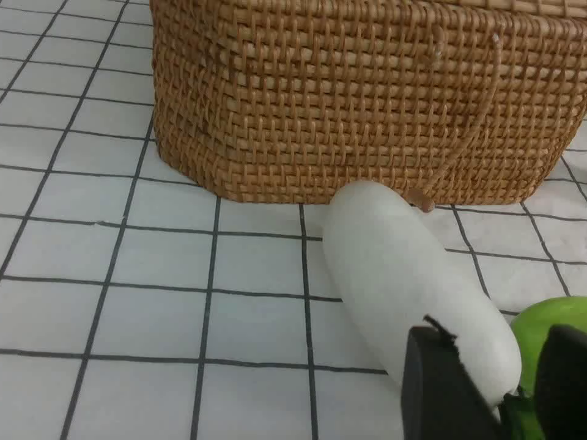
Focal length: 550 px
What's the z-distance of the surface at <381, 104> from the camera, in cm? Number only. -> 28.4
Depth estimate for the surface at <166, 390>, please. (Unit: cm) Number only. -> 22.6
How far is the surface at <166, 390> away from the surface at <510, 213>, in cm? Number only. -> 23.5
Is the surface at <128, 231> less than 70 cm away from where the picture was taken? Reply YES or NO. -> YES
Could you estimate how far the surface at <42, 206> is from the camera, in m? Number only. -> 0.289
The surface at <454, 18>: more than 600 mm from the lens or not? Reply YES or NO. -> NO
